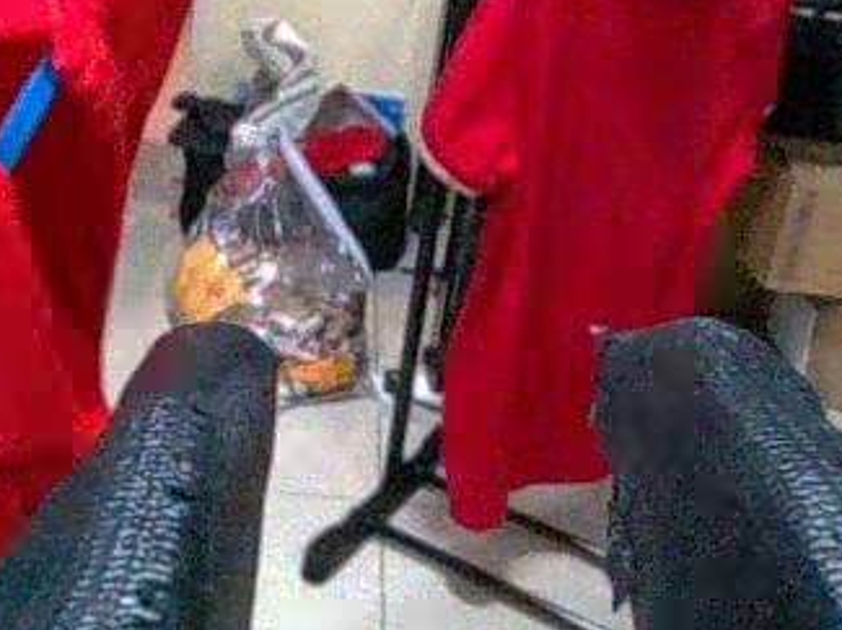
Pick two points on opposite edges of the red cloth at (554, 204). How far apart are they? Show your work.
Actual size: about 32.0 cm
Edges: (426, 150), (698, 266)
Size in the image = sqrt((698 - 426)^2 + (266 - 150)^2) = 296 px
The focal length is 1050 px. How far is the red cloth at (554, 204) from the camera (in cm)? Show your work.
Distance = focal length * actual size / size in the image = 1050 * 32.0 / 296 = 113.5 cm
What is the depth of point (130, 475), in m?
0.070
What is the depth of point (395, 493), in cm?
137.5
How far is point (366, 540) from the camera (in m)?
1.328
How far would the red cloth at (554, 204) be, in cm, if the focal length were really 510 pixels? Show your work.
Distance = focal length * actual size / size in the image = 510 * 32.0 / 296 = 55.1 cm
